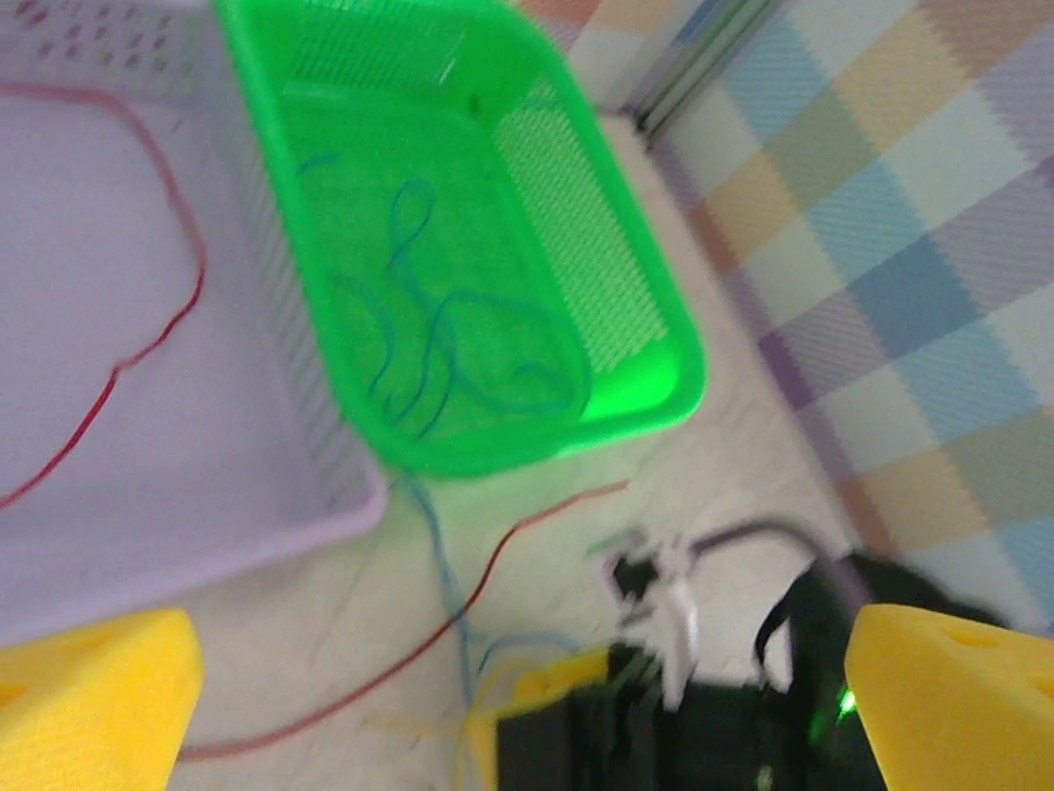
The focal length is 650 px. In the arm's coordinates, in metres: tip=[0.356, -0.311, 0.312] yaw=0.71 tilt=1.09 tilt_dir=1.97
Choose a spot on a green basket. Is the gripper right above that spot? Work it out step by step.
Green basket: pixel (503, 325)
Where the gripper would land: (223, 746)
Gap right in the image ≈ 0.138 m
Gap up in the image ≈ 0.286 m
Image right, in the arm's axes = (cos(yaw), sin(yaw)) = (cos(0.71), sin(0.71)) = (0.758, 0.652)
Image up, in the arm's axes = (-sin(yaw), cos(yaw)) = (-0.652, 0.758)
Move = gap right · image right + gap up · image up = 0.138 · (0.758, 0.652) + 0.286 · (-0.652, 0.758) = (-0.082, 0.307) m
Target = tip + move = (0.356, -0.311) + (-0.082, 0.307) = (0.274, -0.004) m
Length of the move = √((-0.082)² + 0.307²) = 0.318 m
Lined up (within 0.02 m)? 0.318 ≥ 0.02, so no
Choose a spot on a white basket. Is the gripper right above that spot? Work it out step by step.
White basket: pixel (221, 465)
Where the gripper would land: (223, 746)
Gap right in the image ≈ -0.031 m
Gap up in the image ≈ 0.137 m
Image right, in the arm's axes = (cos(yaw), sin(yaw)) = (cos(0.71), sin(0.71)) = (0.758, 0.652)
Image up, in the arm's axes = (-sin(yaw), cos(yaw)) = (-0.652, 0.758)
Move = gap right · image right + gap up · image up = -0.031 · (0.758, 0.652) + 0.137 · (-0.652, 0.758) = (-0.113, 0.084) m
Target = tip + move = (0.356, -0.311) + (-0.113, 0.084) = (0.243, -0.227) m
Length of the move = √((-0.113)² + 0.084²) = 0.141 m
Lined up (within 0.02 m)? 0.141 ≥ 0.02, so no
